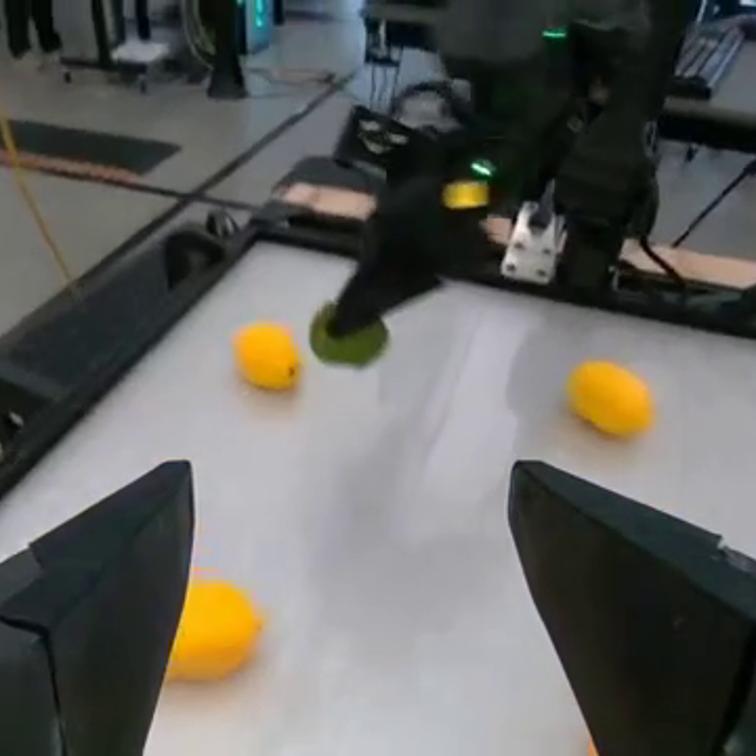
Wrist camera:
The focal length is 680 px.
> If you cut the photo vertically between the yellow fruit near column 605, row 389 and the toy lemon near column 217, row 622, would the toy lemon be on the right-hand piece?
no
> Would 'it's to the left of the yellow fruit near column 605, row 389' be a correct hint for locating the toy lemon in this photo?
yes
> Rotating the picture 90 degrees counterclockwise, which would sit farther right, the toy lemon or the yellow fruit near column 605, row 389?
the toy lemon
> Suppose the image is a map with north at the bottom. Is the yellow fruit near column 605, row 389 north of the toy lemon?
no
